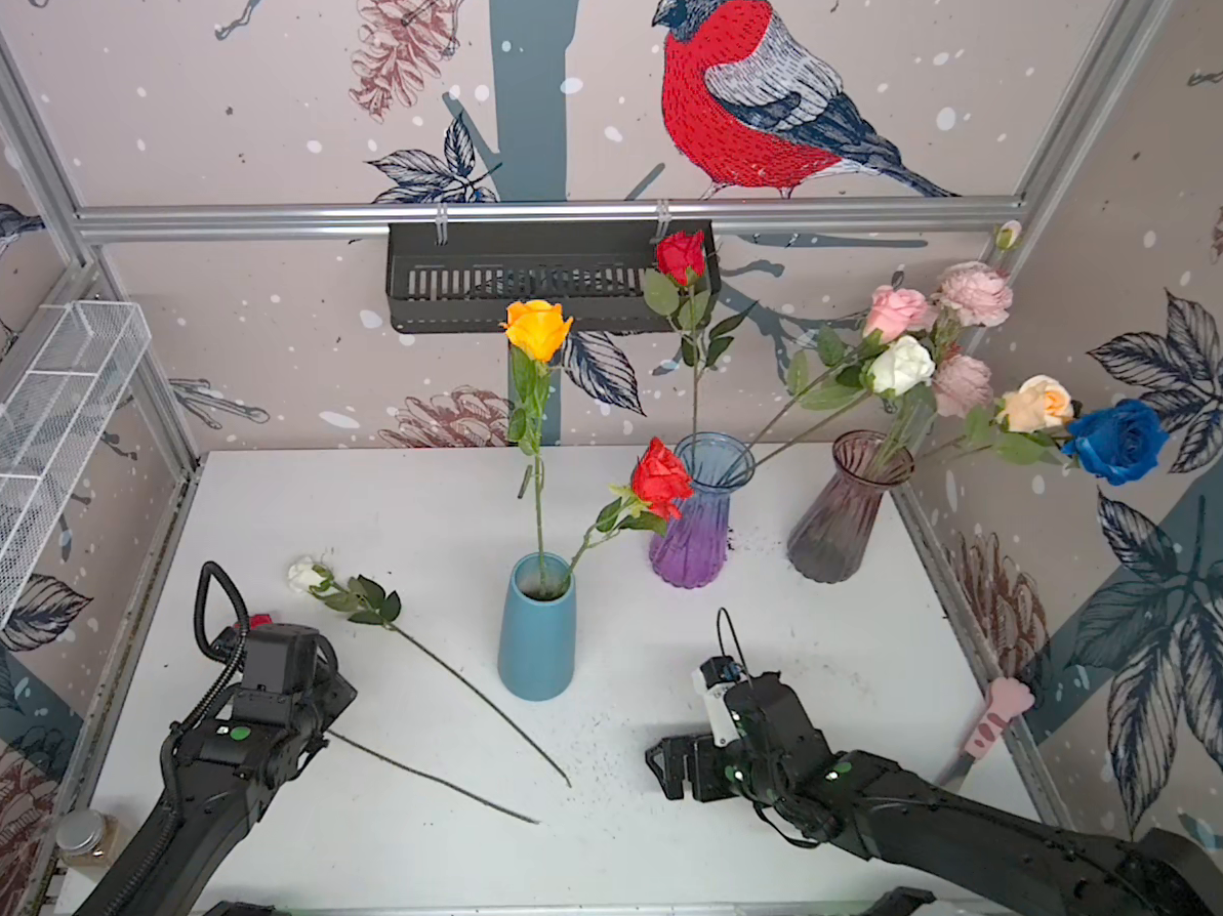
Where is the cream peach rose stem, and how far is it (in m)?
(1024, 423), 0.691 m
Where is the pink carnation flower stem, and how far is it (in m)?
(962, 384), 0.863 m
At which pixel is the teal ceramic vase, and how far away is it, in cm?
(536, 663), 94.4 cm
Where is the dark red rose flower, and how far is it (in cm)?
(677, 287), 86.9 cm
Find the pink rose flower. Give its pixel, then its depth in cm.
(893, 314), 77.5 cm
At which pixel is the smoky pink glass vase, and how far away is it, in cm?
(830, 534), 101.4 cm
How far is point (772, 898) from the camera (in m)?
0.80
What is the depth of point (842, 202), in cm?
97.2
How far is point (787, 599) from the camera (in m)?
1.10
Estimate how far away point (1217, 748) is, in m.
0.70
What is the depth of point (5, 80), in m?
0.82
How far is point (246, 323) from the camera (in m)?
1.11
